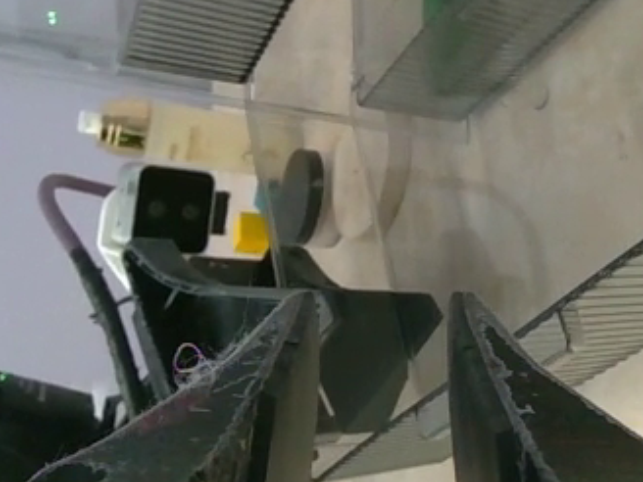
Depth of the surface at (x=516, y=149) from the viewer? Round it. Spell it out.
thirty-five centimetres
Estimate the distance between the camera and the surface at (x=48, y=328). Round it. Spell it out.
ninety centimetres
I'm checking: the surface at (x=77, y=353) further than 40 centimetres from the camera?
yes
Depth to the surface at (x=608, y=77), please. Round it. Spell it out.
twenty-nine centimetres
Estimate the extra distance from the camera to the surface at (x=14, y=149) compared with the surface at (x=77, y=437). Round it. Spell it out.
fifty-six centimetres
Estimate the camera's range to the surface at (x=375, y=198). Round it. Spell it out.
forty-six centimetres
